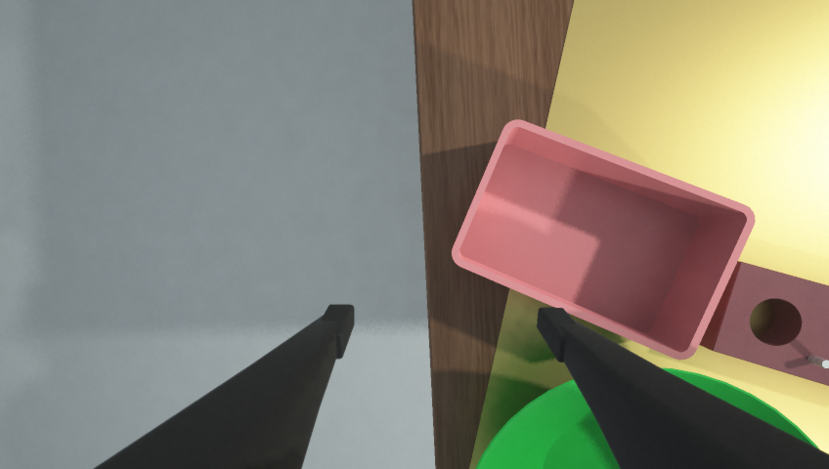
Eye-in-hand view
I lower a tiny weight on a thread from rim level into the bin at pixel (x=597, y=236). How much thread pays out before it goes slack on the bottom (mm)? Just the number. 44
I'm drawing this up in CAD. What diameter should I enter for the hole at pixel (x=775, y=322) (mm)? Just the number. 28
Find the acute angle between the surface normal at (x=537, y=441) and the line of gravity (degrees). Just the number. 45
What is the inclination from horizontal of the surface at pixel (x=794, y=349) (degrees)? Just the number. 0
